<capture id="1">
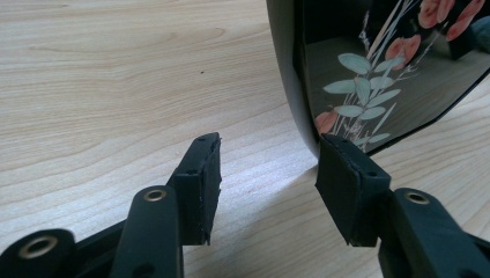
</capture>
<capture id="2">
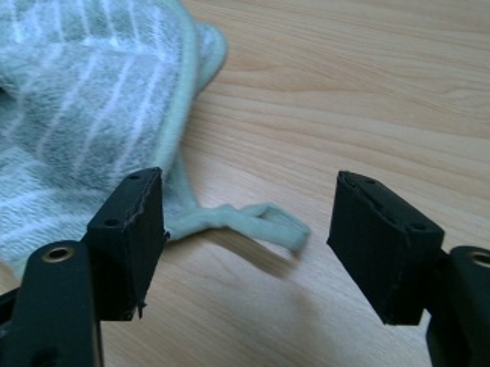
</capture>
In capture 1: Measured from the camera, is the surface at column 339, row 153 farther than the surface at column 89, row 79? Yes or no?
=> no
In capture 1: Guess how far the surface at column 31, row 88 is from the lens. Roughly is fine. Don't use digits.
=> one hundred forty-eight millimetres
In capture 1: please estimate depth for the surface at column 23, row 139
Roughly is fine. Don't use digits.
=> one hundred twenty-seven millimetres
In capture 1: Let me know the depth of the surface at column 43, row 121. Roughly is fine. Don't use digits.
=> one hundred thirty-five millimetres
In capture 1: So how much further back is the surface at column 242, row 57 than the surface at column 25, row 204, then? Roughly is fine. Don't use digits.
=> eighty-eight millimetres
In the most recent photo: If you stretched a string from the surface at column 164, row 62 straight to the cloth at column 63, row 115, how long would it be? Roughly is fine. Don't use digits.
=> forty-seven millimetres
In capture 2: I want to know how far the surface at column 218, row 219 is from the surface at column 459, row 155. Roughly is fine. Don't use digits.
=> one hundred twenty millimetres
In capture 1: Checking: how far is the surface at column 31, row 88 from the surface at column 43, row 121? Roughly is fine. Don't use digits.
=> thirty millimetres
